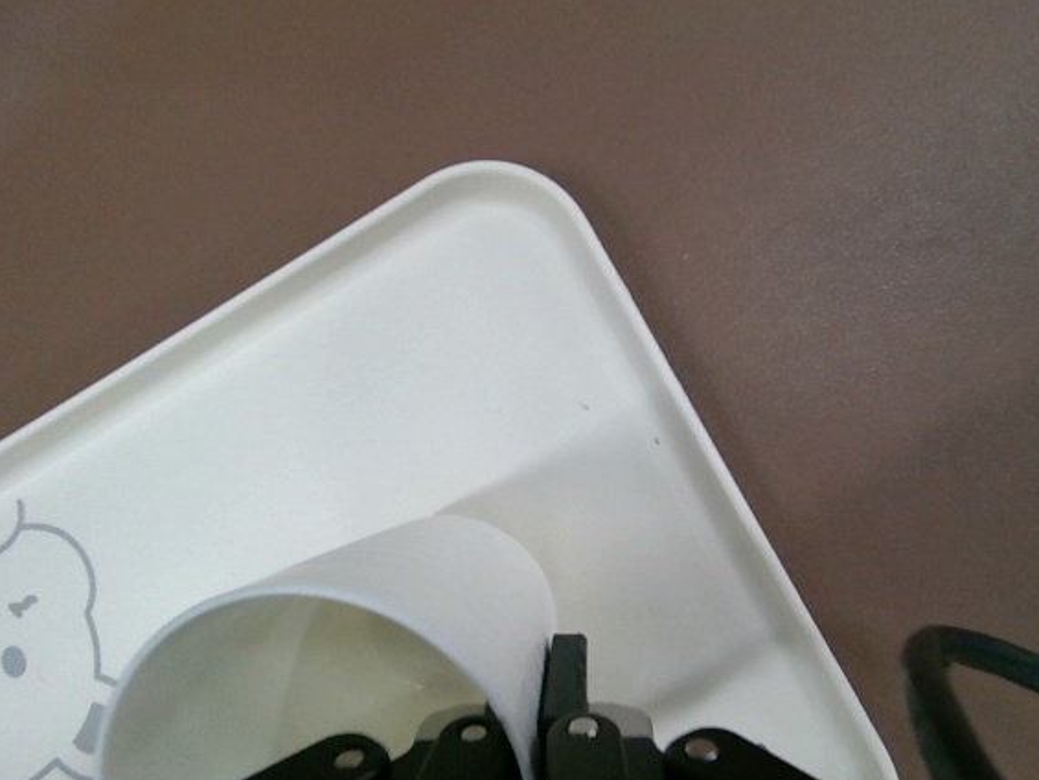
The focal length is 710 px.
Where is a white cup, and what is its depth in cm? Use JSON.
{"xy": [425, 617], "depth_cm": 11.0}
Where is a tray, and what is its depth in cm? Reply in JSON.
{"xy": [458, 359], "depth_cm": 20.2}
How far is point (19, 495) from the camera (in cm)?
21.7
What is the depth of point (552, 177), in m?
0.204
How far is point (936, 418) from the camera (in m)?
0.187
